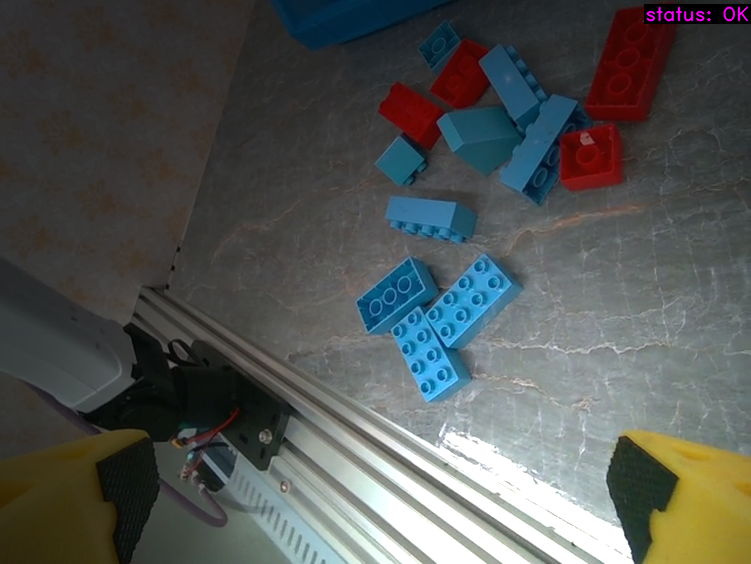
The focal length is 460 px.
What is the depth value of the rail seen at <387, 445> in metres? 0.363m
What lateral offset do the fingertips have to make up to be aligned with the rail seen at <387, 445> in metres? right by 0.005m
